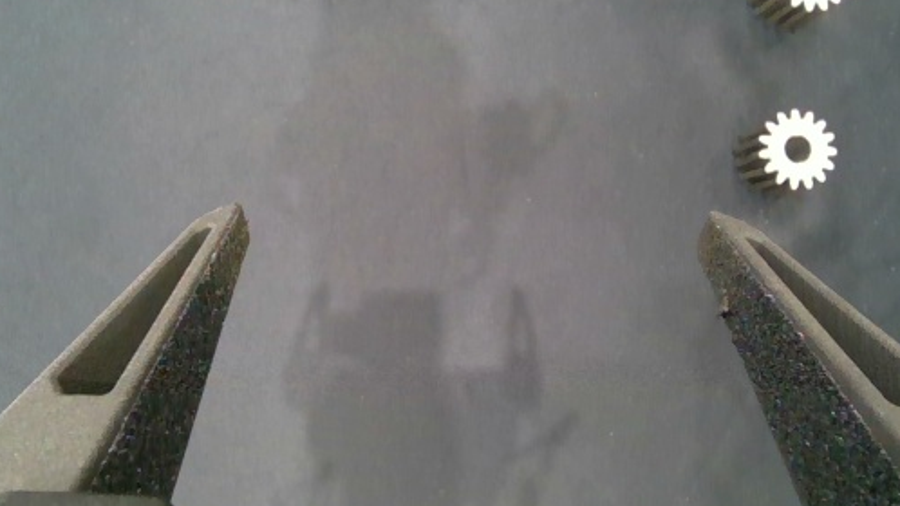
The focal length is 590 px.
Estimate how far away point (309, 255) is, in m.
0.315
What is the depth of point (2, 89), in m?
0.311
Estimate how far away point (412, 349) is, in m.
0.314
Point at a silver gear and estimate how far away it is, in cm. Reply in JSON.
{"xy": [783, 156], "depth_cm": 30.3}
